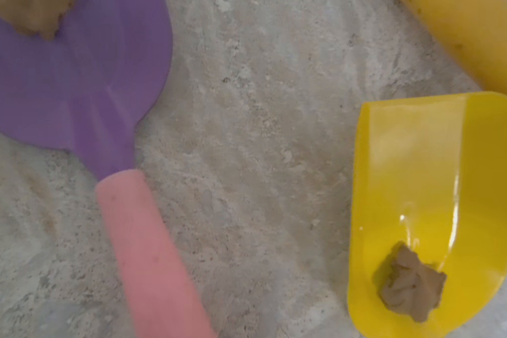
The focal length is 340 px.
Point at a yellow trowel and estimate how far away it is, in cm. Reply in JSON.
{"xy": [438, 148], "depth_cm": 12.5}
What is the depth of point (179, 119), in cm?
12.6
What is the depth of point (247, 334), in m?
0.127
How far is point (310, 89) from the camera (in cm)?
13.5
